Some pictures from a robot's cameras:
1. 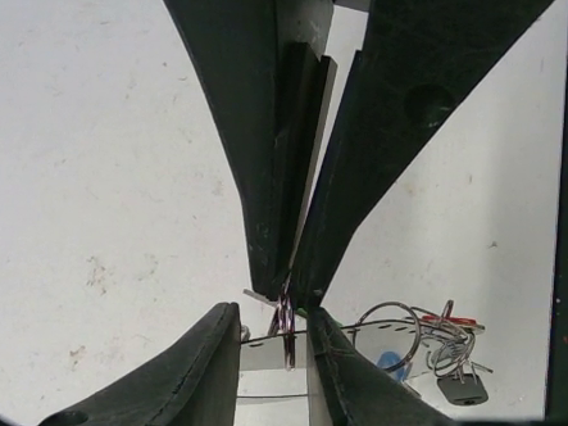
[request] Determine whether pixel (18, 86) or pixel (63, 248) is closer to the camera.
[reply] Pixel (63, 248)
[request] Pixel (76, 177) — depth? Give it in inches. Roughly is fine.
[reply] 20 inches
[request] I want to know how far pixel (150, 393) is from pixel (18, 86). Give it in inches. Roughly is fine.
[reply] 23 inches
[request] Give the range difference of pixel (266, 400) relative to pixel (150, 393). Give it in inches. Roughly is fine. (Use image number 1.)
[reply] 12 inches
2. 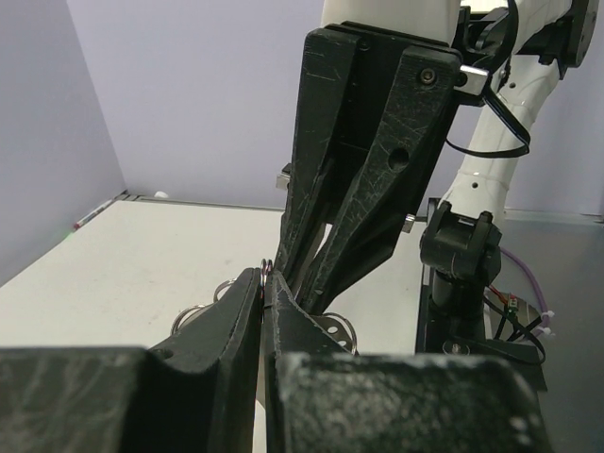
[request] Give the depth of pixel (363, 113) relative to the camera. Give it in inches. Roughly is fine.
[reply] 7 inches
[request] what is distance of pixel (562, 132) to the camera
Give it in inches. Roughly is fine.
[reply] 27 inches
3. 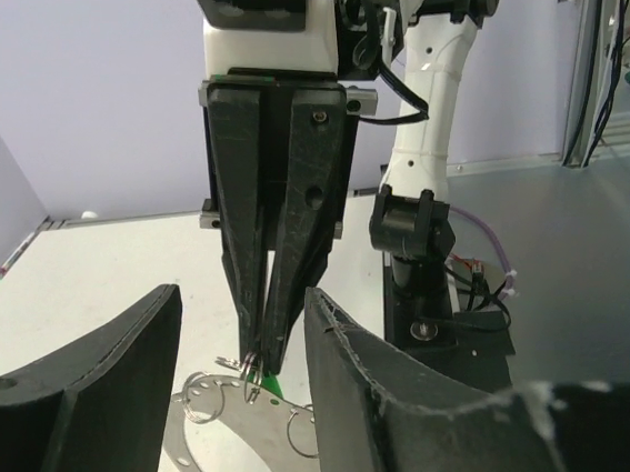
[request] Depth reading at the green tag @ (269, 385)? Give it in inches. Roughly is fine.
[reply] 8 inches
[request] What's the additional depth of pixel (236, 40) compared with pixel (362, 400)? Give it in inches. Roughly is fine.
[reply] 5 inches
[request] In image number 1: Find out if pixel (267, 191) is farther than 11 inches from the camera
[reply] No
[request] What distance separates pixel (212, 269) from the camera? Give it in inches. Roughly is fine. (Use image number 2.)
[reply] 27 inches
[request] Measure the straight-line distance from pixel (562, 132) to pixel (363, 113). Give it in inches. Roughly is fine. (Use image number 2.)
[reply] 26 inches
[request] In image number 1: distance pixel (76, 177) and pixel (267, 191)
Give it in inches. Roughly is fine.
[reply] 17 inches
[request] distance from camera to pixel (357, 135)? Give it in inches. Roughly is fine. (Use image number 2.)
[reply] 8 inches
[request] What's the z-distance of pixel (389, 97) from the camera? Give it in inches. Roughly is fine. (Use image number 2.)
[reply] 7 inches
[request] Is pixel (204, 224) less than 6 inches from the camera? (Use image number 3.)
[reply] No
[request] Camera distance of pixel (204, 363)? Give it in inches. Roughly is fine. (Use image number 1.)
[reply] 4 inches
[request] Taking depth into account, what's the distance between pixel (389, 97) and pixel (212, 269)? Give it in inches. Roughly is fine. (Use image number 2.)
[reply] 23 inches
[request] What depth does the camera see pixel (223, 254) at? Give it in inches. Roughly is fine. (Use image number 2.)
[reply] 29 inches
